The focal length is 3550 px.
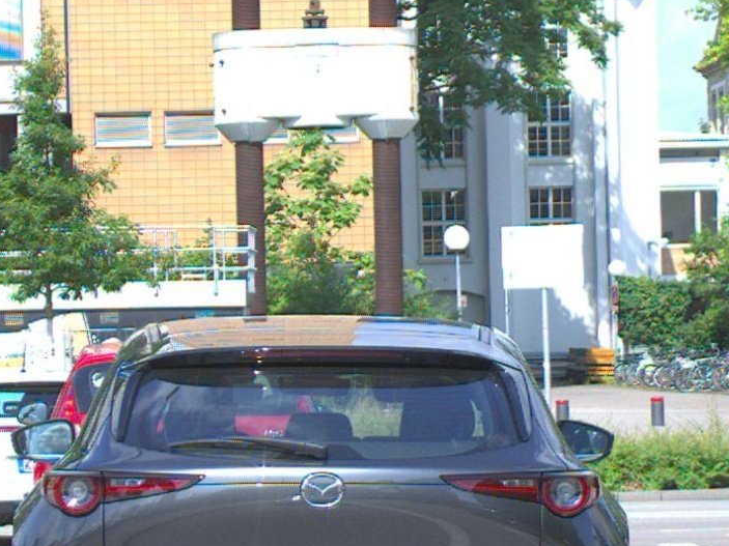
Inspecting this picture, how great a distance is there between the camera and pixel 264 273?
67020mm

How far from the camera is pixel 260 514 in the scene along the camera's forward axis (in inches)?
367

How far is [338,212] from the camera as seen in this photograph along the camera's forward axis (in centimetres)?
7192

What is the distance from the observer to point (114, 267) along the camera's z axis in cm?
4546

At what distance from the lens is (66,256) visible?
148 feet

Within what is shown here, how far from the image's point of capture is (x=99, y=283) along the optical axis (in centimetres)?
4550

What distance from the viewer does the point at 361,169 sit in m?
71.0

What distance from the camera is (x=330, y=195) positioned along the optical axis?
70540mm
